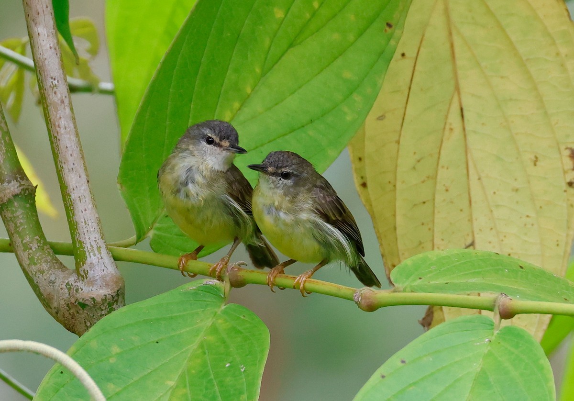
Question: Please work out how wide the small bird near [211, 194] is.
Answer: 0.043 metres

